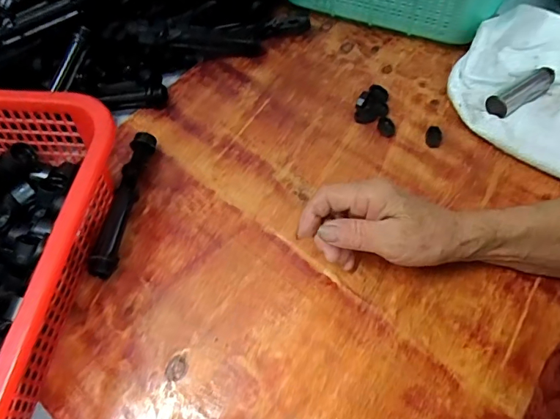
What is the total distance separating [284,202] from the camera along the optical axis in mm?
409

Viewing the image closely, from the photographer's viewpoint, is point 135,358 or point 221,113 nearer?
point 135,358

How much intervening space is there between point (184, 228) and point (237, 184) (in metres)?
0.065

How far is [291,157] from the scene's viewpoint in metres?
0.433

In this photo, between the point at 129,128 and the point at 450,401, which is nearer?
the point at 450,401

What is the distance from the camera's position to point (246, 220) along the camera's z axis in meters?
0.402

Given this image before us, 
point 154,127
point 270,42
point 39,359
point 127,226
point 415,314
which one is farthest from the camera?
point 270,42

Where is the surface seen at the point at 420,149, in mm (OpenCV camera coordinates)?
(139, -60, 434)

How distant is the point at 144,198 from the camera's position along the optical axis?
41.6 cm

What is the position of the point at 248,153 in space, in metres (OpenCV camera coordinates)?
(-0.032, -0.056, 0.440)

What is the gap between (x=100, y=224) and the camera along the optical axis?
387 mm

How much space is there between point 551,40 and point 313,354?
0.409 metres

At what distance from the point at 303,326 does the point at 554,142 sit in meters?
0.294

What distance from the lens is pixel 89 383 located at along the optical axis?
1.101ft

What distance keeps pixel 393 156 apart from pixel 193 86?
0.766 feet

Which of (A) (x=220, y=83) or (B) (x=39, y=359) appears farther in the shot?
(A) (x=220, y=83)

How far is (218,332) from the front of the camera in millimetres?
354

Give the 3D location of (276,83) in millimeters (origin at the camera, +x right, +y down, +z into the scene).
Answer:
(-4, -139, 481)

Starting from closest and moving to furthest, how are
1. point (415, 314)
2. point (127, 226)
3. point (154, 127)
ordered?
point (415, 314), point (127, 226), point (154, 127)

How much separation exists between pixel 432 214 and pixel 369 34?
0.944 feet

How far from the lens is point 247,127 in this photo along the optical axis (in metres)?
0.455

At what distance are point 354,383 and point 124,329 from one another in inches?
7.36

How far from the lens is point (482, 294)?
1.179 feet
